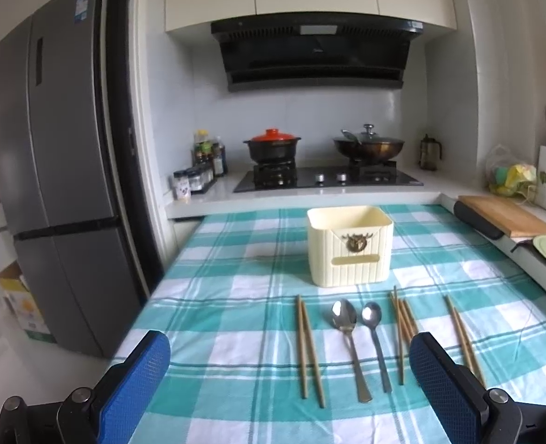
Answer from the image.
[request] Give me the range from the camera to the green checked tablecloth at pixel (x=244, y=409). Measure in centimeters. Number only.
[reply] 30.6
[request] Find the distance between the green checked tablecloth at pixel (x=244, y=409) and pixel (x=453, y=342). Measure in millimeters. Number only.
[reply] 338
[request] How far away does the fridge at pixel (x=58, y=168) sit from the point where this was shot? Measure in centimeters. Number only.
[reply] 92.8
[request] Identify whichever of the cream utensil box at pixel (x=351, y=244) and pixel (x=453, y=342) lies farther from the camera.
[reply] cream utensil box at pixel (x=351, y=244)
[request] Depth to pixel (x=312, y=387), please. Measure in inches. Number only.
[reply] 13.1
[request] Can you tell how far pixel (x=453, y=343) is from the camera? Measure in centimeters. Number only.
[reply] 36.0
